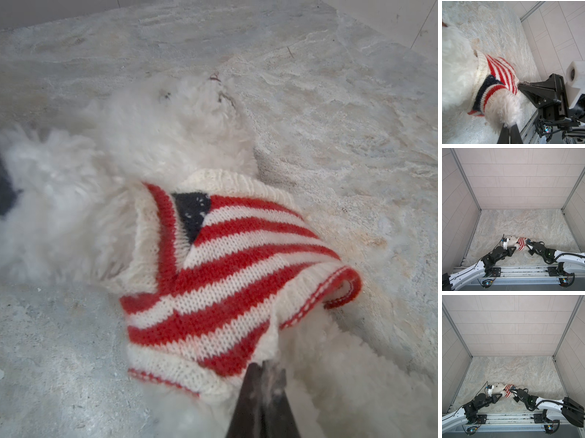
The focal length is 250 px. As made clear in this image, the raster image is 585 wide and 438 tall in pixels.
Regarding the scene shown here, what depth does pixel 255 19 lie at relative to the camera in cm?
47.9

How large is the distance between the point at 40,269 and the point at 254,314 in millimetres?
79

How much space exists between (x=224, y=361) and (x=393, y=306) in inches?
6.82

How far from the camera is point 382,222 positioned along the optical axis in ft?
0.759

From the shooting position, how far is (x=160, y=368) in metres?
0.101

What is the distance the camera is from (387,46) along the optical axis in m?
0.432

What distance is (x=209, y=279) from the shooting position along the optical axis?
0.359ft

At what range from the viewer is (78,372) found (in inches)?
7.14

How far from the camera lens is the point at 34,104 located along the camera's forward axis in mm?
345

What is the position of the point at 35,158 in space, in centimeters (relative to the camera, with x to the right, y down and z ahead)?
(-6.1, -1.9, 9.7)

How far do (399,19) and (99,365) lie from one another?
68.7 centimetres

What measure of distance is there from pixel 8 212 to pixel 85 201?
2.4cm

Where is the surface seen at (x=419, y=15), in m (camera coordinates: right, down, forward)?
(0.370, -0.349, 0.425)

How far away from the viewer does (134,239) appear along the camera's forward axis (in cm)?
10.4

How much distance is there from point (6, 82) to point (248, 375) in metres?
0.450

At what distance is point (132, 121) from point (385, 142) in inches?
11.74

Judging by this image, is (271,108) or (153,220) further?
(271,108)

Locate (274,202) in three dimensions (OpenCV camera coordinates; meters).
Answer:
(0.036, -0.009, 0.152)

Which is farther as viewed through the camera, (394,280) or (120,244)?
(394,280)

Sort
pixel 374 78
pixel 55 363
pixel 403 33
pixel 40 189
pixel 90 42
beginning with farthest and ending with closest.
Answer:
pixel 403 33
pixel 90 42
pixel 374 78
pixel 55 363
pixel 40 189

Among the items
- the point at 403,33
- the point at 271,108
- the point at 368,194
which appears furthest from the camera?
the point at 403,33

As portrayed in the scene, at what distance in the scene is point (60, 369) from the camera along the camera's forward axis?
18.4cm

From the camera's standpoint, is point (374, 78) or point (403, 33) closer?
point (374, 78)
